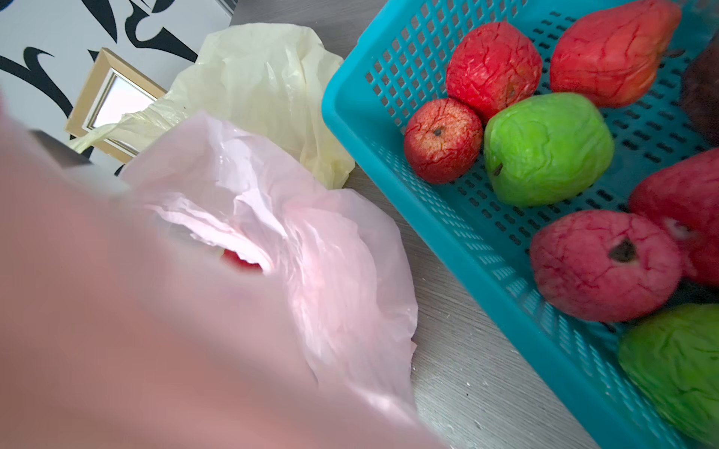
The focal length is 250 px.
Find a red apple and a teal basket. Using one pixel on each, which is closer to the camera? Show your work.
Red apple: pixel (443, 136), depth ≈ 20.2 cm
Teal basket: pixel (483, 222), depth ≈ 22.4 cm
Comparison: 20.2 < 22.4
Answer: red apple
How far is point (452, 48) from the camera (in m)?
0.233
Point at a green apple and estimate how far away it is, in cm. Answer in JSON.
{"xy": [548, 139], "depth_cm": 15.1}
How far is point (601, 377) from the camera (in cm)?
12.2
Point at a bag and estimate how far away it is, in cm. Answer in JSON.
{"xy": [258, 77], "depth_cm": 29.2}
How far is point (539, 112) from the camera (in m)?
0.157
